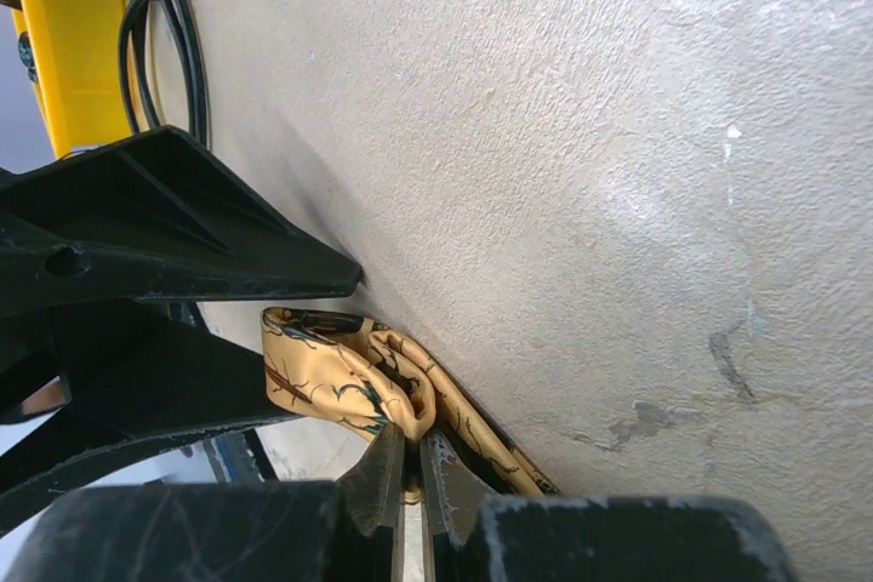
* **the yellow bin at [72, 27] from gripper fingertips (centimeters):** 41
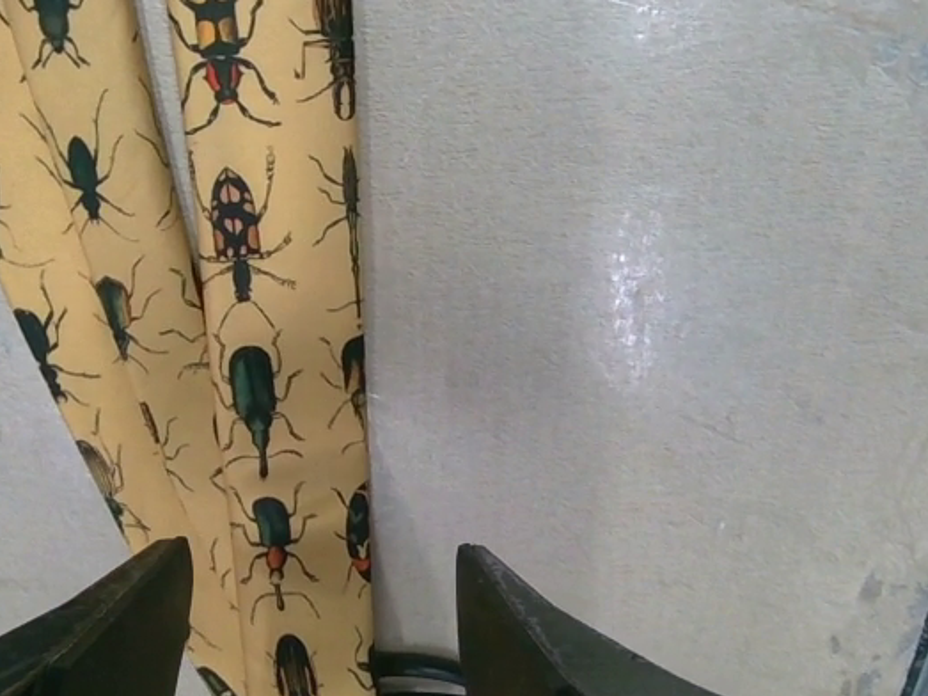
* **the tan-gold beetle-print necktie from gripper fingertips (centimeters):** 6
